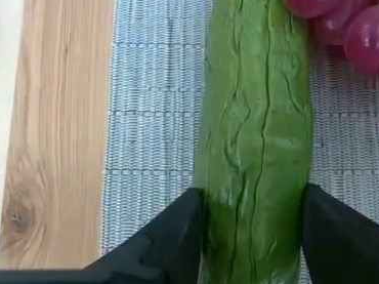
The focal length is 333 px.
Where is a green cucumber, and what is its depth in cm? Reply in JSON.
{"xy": [254, 113], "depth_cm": 9.9}
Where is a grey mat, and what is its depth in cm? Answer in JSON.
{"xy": [140, 113], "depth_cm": 13.8}
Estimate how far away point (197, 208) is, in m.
0.094
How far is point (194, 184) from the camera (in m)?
0.109
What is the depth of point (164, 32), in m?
0.145
